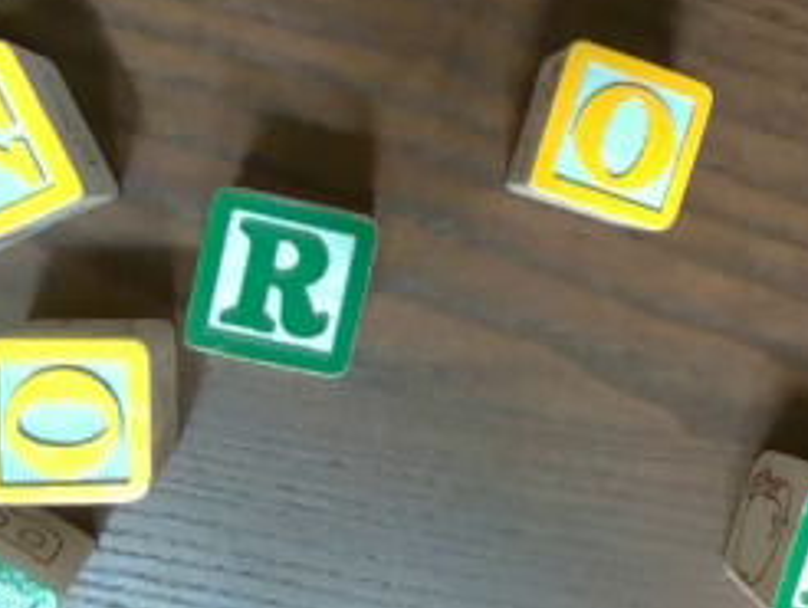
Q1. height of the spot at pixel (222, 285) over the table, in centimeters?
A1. 3.0 cm

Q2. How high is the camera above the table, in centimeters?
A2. 22.9 cm

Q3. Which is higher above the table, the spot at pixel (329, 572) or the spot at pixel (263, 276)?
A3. The spot at pixel (263, 276)

